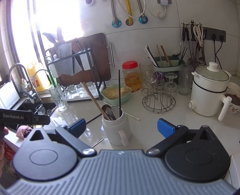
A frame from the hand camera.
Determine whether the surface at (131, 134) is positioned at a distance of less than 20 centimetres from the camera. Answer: no
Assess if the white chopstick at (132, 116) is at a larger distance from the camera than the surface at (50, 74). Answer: no
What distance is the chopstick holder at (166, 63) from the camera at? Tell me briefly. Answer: It's about 59.1 centimetres away.
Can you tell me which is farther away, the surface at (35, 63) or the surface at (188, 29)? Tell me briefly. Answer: The surface at (35, 63) is more distant.
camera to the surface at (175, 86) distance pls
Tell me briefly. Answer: That's 48.6 centimetres.
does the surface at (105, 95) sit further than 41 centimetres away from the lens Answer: yes
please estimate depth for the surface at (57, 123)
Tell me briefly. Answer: I'd estimate 53.4 centimetres.
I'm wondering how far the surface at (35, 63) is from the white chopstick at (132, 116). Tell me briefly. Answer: 98.2 centimetres
